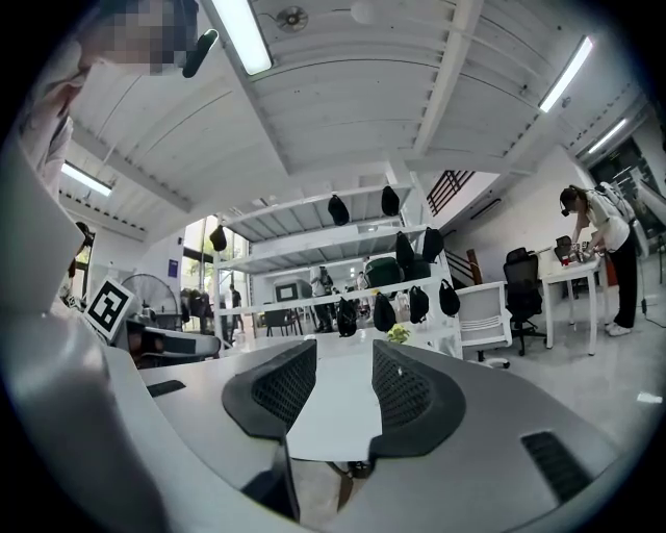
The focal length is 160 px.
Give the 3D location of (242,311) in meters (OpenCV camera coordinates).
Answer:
(-0.783, 0.381, 1.137)

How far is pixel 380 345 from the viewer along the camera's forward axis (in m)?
0.09

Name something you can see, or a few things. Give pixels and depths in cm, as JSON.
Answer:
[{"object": "tabletop", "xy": [338, 407], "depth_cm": 40.0}]

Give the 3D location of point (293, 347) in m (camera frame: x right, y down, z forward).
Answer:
(-0.028, 0.051, 0.089)

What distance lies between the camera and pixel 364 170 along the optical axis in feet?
6.37

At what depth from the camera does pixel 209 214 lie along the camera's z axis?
2159 millimetres

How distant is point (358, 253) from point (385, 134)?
1.65m

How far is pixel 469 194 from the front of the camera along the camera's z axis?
119.43 inches

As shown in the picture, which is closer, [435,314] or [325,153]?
[435,314]

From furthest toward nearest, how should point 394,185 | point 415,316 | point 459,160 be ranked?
point 459,160 → point 394,185 → point 415,316

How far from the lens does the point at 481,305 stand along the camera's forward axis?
96.9 cm

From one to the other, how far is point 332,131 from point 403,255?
1.74 meters

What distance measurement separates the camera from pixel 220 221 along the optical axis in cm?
132.6

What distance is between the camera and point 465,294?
3.320ft

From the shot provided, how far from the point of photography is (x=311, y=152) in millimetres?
1853

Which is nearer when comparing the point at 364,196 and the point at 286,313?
the point at 364,196

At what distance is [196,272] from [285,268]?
14.884 ft

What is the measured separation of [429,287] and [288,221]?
63.20 inches
